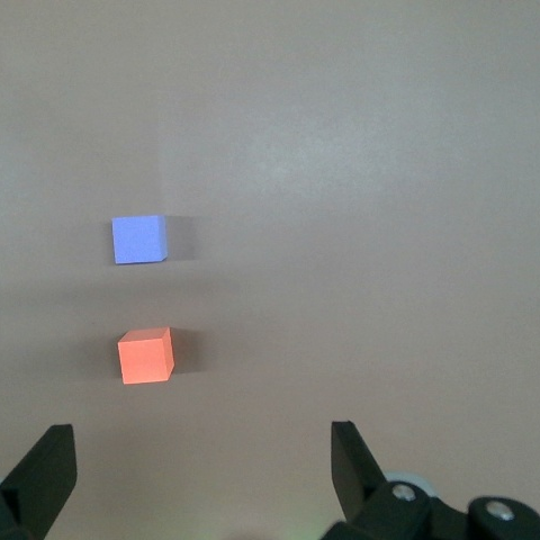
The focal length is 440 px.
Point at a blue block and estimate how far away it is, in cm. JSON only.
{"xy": [137, 235], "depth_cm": 56.9}
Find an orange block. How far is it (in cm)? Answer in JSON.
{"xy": [145, 349], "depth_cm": 59.6}
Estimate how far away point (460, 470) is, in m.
0.68
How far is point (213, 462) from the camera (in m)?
0.68
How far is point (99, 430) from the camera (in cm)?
68.0
